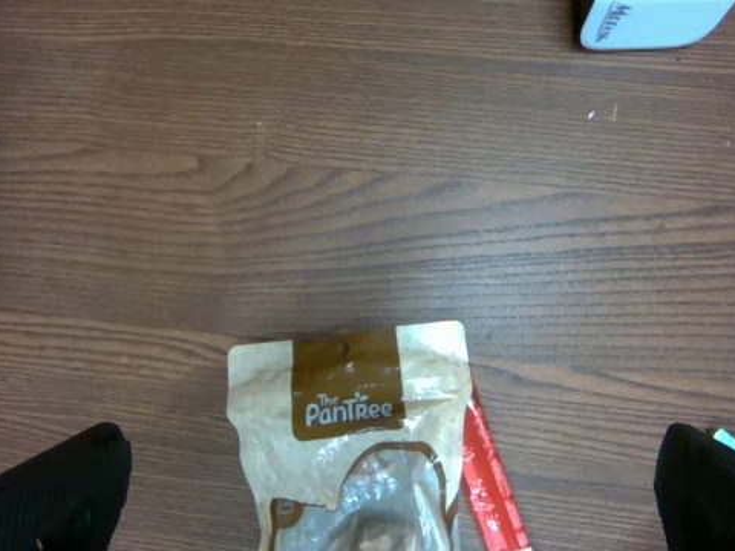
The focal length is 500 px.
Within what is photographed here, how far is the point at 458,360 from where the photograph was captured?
1.044 ft

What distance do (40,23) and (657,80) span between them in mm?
452

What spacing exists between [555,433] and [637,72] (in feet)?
0.85

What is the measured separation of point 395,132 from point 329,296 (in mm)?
124

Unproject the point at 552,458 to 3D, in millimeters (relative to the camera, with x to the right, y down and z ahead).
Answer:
(121, 121, 321)

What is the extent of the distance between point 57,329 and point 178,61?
209 mm

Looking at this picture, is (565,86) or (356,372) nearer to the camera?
(356,372)

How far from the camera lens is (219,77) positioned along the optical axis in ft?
1.19

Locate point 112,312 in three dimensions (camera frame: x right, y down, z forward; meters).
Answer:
(-0.176, 0.026, 0.349)

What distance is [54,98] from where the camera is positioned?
1.208 feet

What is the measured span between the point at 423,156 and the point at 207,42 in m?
0.18

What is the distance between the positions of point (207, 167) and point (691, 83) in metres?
0.35

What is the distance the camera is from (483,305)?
1.094 feet

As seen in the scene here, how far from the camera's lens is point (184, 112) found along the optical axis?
361 millimetres

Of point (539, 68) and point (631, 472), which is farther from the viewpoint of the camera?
point (539, 68)

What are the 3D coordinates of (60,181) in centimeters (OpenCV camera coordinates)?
(-21.9, -6.7, 36.1)

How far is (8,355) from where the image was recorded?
1.153 feet

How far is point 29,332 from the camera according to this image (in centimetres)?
35.2

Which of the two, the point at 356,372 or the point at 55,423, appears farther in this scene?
the point at 55,423

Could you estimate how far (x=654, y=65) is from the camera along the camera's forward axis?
343mm

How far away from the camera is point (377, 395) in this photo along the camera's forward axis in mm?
307
